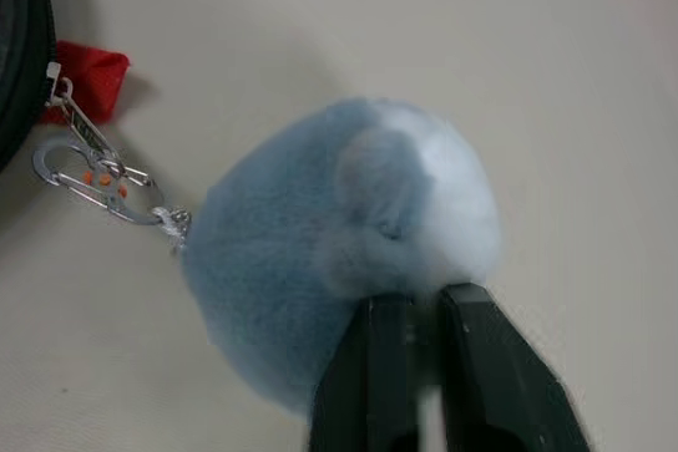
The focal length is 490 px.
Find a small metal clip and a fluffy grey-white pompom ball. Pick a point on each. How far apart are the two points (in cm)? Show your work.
Small metal clip: at (94, 176), depth ≈ 13.8 cm
Fluffy grey-white pompom ball: at (340, 245), depth ≈ 8.8 cm
Offset across the image ≈ 7.4 cm
Depth offset = 13.8 − 8.8 = 5.0 cm
Distance = √(offset across the image² + depth offset²) = √(7.4² + 5.0²) = 8.9 cm
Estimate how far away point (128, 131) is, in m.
0.146
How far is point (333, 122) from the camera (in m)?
0.099
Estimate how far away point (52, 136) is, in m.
0.133
